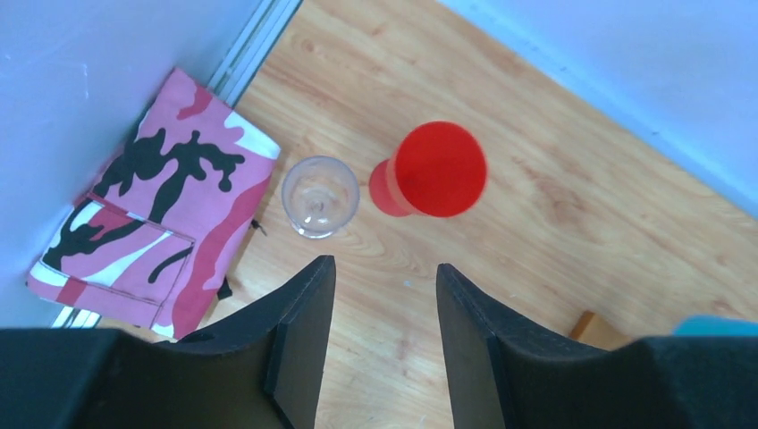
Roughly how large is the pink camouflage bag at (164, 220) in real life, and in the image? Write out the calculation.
Actual span ≈ 23.4 cm
Opposite edges: (103, 314), (235, 113)
Span in pixels = √((235 - 103)² + (314 - 113)²) = 240 px
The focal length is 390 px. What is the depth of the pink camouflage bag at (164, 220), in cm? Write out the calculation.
Distance = focal length × actual span / span in pixels = 390 × 23.4 / 240 = 38.0 cm
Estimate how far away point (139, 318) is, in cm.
37.3
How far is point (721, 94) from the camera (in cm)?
46.4
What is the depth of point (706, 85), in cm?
46.4
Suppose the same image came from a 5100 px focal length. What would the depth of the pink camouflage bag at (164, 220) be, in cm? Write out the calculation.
Distance = focal length × actual span / span in pixels = 5100 × 23.4 / 240 = 497.2 cm
